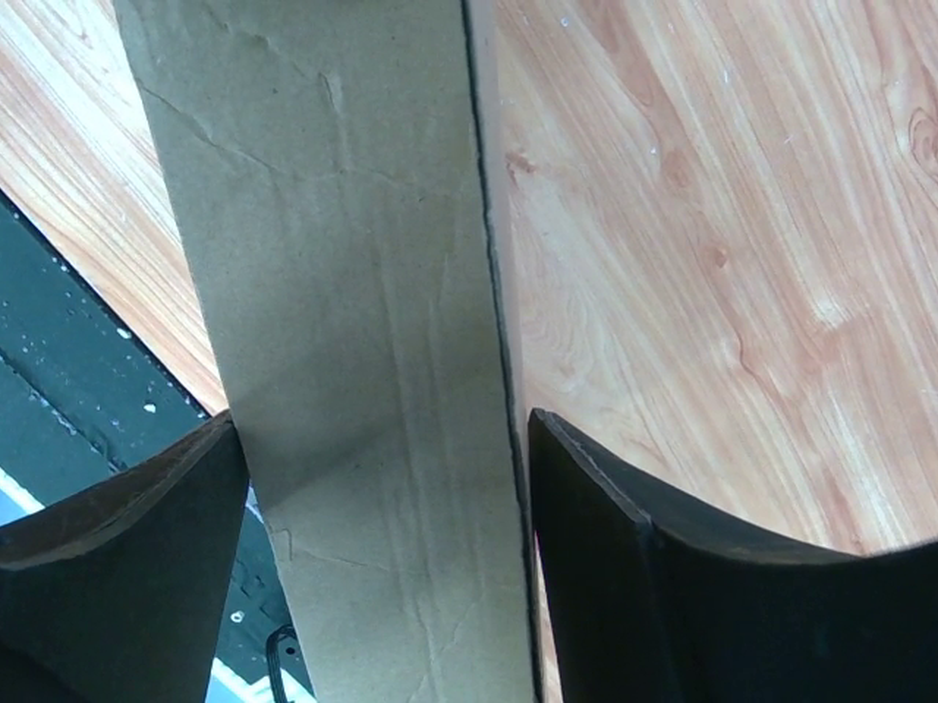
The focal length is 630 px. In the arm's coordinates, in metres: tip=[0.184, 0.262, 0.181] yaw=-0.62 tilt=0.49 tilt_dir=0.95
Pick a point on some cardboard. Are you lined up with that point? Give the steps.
Cardboard: pixel (317, 98)
Spot straight below the gripper: (361, 423)
Error right in the image ≈ -0.004 m
Error up in the image ≈ 0.072 m
Image right, in the arm's axes = (cos(yaw), sin(yaw)) = (cos(-0.62), sin(-0.62)) = (0.814, -0.581)
Image up, in the arm's axes = (-sin(yaw), cos(yaw)) = (0.581, 0.814)
Move = error right · image right + error up · image up = -0.004 · (0.814, -0.581) + 0.072 · (0.581, 0.814) = (0.039, 0.061) m
Target = tip + move = (0.184, 0.262) + (0.039, 0.061) = (0.223, 0.323) m
Length of the move = √(0.039² + 0.061²) = 0.072 m
Lined up (within 0.02 m)? 0.072 ≥ 0.02, so no
